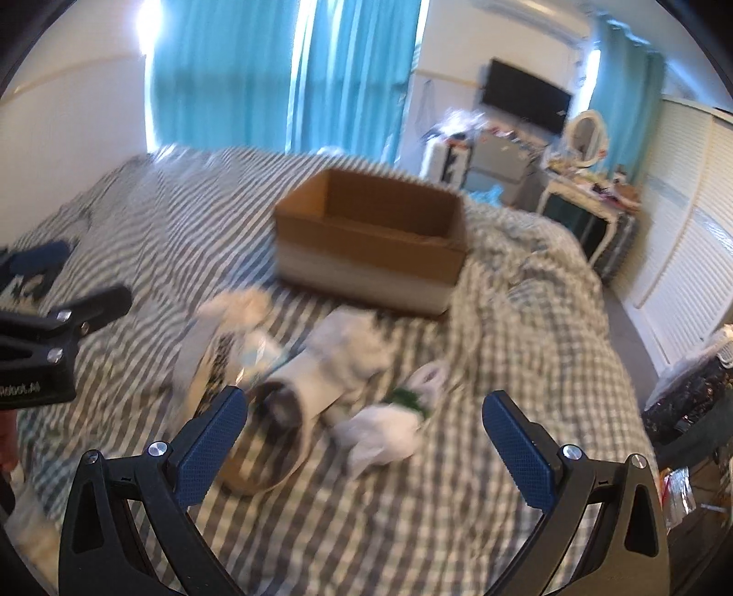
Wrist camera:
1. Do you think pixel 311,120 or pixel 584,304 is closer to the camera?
Pixel 584,304.
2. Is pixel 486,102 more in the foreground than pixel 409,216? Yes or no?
No.
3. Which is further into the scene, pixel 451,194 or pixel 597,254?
Pixel 597,254.
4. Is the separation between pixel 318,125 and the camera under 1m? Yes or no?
No.
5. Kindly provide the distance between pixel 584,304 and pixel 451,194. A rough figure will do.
0.3m.
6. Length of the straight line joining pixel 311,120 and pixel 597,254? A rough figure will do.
2.7m.
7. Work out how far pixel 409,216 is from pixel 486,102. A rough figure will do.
2.0m.
